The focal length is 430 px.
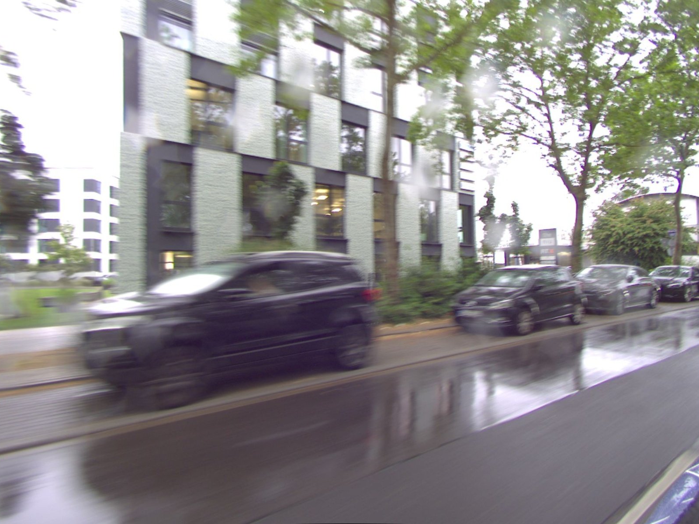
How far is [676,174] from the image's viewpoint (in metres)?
23.4

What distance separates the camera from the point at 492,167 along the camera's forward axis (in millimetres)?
16551

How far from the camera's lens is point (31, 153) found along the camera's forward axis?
12282 mm

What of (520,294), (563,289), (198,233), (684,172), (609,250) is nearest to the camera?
(520,294)

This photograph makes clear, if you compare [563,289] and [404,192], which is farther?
[404,192]

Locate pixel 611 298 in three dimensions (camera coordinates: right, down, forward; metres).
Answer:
(7.53, 1.01, 12.45)

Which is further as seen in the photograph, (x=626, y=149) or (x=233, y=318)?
(x=626, y=149)

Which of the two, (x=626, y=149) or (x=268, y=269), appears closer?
(x=268, y=269)

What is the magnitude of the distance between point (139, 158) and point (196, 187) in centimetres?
238

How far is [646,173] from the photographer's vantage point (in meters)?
23.1

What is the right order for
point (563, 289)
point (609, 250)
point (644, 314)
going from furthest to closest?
point (609, 250)
point (644, 314)
point (563, 289)

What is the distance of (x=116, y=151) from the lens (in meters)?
16.3

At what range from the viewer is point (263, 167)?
20.2m

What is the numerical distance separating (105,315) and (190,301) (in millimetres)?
818

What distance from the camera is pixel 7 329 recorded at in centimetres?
1031

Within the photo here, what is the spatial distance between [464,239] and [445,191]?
3649 millimetres

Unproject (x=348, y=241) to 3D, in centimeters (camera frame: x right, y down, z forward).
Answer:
(-3, -108, 2335)

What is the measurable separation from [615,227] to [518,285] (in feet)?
130

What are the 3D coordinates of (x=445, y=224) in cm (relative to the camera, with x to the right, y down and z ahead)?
(636, -242, 2868)

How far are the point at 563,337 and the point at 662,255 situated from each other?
1627 inches

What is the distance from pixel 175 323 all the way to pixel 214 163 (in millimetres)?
15383

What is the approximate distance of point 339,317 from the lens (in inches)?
232

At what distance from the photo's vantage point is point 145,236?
16.9 meters
